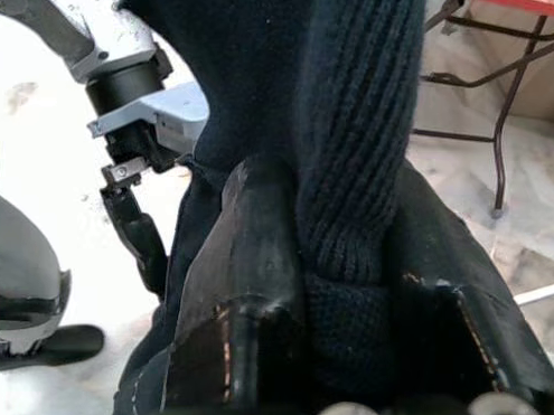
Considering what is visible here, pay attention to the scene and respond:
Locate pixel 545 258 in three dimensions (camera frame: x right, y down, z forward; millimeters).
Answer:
(732, 140, 1200)

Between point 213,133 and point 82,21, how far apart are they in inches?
7.13

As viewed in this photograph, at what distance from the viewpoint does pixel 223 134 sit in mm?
112

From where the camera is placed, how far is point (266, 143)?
0.103 metres

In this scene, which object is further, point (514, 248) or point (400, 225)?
point (514, 248)

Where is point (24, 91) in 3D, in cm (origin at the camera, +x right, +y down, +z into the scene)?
(-58.4, -27.0, 104.8)

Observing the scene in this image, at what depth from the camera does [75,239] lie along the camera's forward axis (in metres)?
0.898

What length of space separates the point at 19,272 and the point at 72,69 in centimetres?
25.3

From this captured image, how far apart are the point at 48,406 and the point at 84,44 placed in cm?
71.7

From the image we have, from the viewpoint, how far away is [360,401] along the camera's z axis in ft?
0.203

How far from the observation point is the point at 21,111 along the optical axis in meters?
1.019

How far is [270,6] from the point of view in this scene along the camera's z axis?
0.255 feet

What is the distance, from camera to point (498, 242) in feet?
3.896

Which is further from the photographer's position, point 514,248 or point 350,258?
point 514,248

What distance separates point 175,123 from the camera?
0.237m

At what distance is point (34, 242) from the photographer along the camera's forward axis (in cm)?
45.0

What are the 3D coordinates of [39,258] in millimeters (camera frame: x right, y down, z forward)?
(-238, 51, 462)

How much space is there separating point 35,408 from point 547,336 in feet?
3.604

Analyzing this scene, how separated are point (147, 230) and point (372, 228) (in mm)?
263

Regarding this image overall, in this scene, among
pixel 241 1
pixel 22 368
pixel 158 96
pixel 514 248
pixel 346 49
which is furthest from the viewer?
pixel 514 248

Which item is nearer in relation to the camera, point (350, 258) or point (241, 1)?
point (350, 258)

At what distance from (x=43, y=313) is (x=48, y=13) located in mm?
363

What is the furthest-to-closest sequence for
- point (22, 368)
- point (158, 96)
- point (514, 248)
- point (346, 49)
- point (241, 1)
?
point (514, 248)
point (22, 368)
point (158, 96)
point (241, 1)
point (346, 49)
